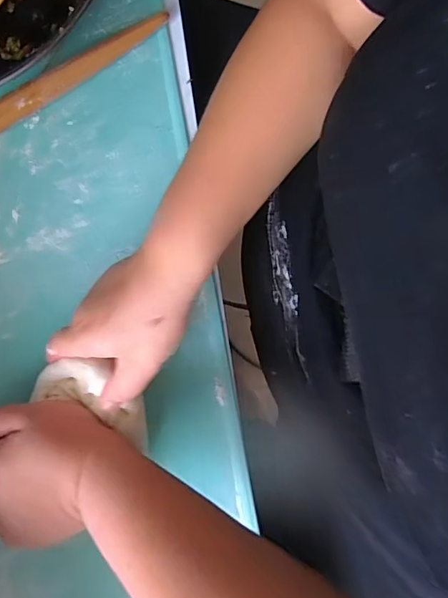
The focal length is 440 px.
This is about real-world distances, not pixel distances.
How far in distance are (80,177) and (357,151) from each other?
0.811 ft

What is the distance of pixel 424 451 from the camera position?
0.616 ft

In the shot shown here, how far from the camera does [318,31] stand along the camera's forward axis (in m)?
0.258

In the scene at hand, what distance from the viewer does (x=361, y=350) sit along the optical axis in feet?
0.699

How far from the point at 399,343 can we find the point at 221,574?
5.58 inches

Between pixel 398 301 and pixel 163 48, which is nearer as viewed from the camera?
pixel 398 301

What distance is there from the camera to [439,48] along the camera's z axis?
0.171 metres

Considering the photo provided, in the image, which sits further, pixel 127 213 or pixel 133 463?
pixel 127 213

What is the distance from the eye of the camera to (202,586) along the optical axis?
0.791 ft

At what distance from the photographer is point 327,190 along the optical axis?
8.83 inches

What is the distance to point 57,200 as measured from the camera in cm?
35.6

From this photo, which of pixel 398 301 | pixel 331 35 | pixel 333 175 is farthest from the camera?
pixel 331 35

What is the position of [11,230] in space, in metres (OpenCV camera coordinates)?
(-0.185, -0.061, 0.351)

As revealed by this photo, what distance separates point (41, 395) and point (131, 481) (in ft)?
0.324

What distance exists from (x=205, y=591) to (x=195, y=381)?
0.517 feet

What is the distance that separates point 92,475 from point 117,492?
0.065 ft

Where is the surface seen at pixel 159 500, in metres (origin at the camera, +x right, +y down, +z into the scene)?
(-0.042, 0.108, 0.285)

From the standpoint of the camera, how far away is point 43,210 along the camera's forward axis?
1.164ft

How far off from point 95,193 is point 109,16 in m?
0.174

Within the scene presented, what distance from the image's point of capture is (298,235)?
338 millimetres

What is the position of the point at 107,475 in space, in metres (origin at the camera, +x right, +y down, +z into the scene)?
(-0.075, 0.101, 0.293)

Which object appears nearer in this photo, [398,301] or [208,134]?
[398,301]

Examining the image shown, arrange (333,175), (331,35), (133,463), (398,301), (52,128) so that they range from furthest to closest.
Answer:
(52,128) > (133,463) > (331,35) > (333,175) > (398,301)
